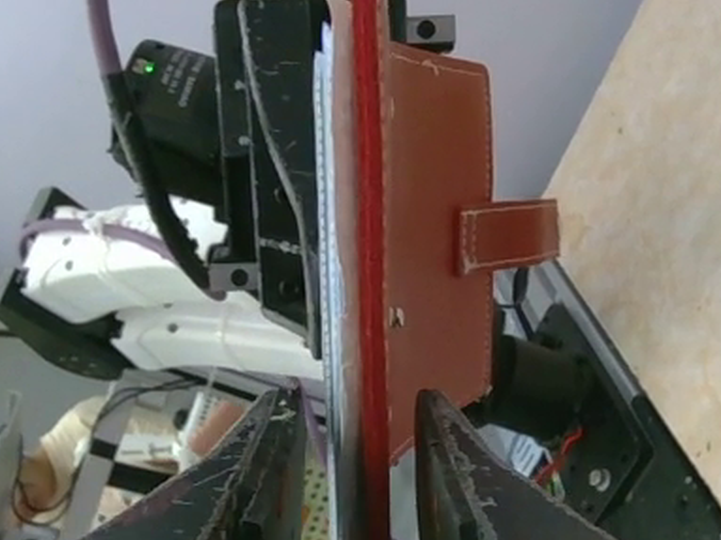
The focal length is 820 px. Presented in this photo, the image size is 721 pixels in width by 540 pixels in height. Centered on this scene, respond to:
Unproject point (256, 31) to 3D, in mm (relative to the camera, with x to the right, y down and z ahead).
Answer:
(-31, -72, 248)

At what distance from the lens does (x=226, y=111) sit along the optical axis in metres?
0.264

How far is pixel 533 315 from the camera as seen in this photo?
675 millimetres

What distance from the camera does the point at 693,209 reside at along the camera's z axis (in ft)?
1.688

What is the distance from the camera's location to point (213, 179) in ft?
1.128

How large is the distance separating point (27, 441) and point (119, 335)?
1.273 feet

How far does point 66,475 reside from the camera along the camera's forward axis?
85.3 centimetres

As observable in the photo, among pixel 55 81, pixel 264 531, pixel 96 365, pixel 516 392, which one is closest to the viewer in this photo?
pixel 264 531

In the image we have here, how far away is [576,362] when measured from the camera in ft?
1.828

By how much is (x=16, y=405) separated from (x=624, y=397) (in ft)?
1.589

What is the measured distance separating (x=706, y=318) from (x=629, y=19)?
39.9 cm

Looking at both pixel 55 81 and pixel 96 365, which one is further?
pixel 55 81

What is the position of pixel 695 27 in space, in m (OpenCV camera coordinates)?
(0.246, -0.178, 0.593)

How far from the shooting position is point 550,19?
757 mm

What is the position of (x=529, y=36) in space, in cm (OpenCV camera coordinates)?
(15.9, -21.8, 76.3)

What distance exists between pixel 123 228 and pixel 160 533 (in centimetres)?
42.6

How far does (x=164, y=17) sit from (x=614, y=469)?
0.544 m

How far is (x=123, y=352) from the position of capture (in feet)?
1.871

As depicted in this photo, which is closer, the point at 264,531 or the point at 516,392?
the point at 264,531

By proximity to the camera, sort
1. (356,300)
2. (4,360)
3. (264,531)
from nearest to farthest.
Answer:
(264,531) → (356,300) → (4,360)

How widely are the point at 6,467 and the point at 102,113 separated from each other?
33.2 cm

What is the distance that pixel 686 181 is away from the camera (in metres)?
0.536
